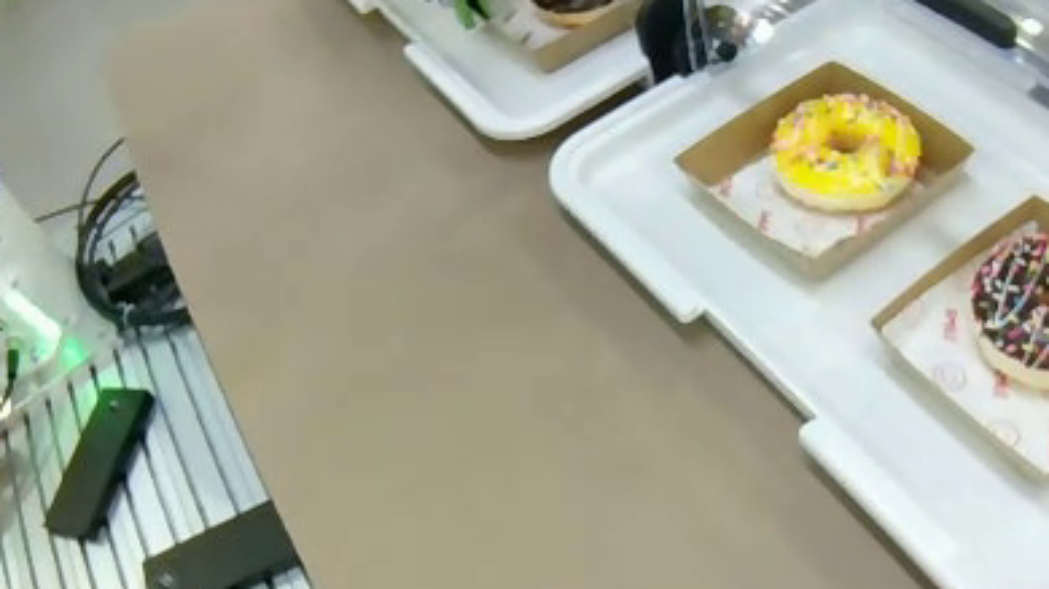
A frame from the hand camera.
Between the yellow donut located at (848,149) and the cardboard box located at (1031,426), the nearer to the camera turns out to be the cardboard box.
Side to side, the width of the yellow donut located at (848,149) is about 0.093 meters.
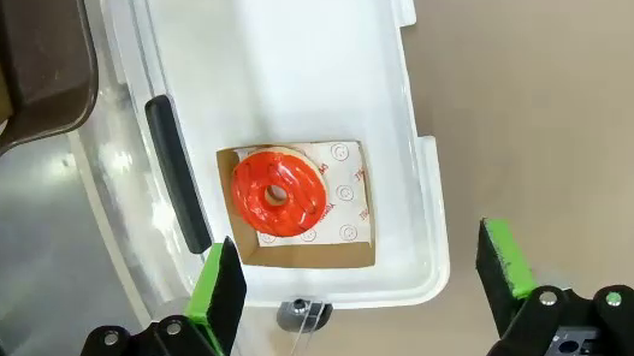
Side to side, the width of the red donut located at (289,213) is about 0.092 meters.
